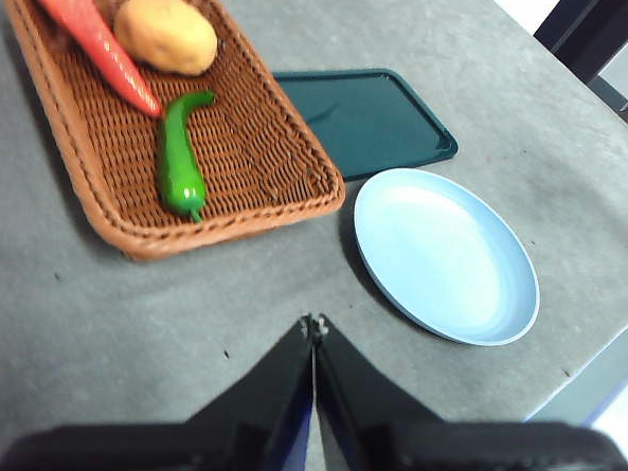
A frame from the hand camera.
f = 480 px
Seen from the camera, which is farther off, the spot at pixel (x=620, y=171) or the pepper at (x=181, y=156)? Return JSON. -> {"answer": "spot at pixel (x=620, y=171)"}
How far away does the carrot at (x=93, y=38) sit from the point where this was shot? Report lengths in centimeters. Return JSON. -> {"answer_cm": 39.1}
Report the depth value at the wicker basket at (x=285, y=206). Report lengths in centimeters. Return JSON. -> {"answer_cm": 35.1}
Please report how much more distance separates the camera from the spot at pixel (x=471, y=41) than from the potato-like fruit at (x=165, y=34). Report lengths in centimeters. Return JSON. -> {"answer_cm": 42.4}
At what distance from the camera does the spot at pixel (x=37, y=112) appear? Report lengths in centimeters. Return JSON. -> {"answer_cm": 39.4}
